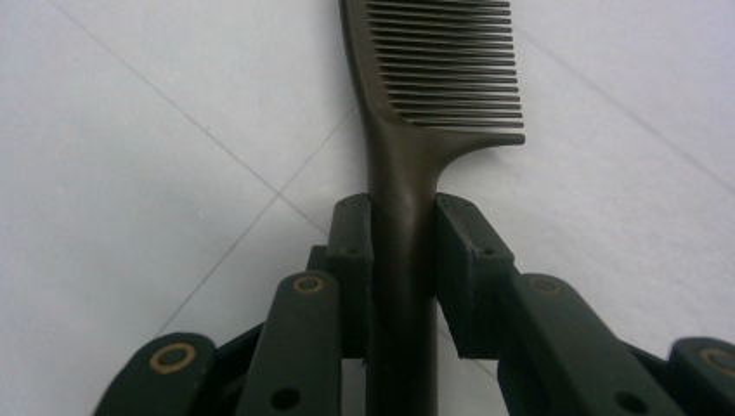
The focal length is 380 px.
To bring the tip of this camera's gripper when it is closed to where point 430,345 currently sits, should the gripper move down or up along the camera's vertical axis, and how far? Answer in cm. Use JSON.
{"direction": "down", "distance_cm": 2.6}

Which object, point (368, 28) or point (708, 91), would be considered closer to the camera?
point (368, 28)

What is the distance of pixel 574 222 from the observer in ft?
0.387

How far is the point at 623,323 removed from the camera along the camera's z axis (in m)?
0.115

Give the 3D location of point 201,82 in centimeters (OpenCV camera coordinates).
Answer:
(-5.4, -4.1, 12.4)

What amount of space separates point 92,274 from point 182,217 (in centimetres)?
3.4

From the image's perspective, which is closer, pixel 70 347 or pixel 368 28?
pixel 368 28

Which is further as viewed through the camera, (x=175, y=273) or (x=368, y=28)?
(x=175, y=273)

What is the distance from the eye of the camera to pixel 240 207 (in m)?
0.120

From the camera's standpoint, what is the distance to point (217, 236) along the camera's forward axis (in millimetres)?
119

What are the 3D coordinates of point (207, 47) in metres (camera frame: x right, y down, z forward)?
(-0.053, -0.053, 0.125)

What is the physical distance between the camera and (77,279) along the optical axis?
0.118 meters

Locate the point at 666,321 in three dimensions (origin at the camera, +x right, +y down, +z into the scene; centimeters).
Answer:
(9.2, 3.5, 11.5)

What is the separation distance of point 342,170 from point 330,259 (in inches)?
2.10

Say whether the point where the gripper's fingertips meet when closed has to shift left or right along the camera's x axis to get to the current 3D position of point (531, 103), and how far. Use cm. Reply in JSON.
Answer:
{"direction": "right", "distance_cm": 4.4}

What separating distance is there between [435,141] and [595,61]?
75 millimetres

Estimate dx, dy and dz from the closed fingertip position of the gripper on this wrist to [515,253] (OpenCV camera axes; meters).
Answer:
(0.038, 0.008, 0.005)

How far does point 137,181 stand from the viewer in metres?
0.121

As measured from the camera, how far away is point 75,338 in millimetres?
117

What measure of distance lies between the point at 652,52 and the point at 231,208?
146 millimetres

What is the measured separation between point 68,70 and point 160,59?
0.101ft

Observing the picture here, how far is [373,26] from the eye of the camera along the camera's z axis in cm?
9.2

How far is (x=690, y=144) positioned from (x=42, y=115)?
211 millimetres

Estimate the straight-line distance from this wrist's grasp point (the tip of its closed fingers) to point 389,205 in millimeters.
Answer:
26

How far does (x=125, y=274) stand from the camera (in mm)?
118
